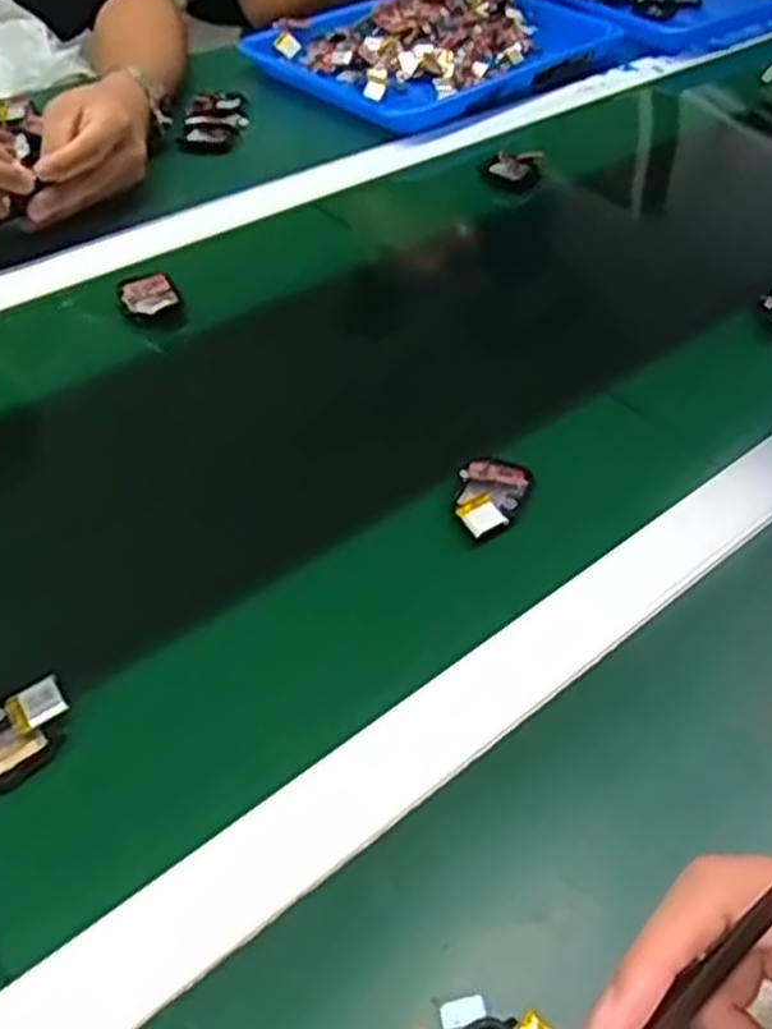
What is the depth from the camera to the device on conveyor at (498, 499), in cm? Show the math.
Edge pixels: (481, 457), (480, 541)
Actual size across the view ≈ 4.5 cm
Size in pixels = √((481 - 480)² + (541 - 457)²) = 84 px
Focal length ≈ 940 px
Distance = focal length · actual size / size in pixels = 940 · 4.5 / 84 = 50.4 cm
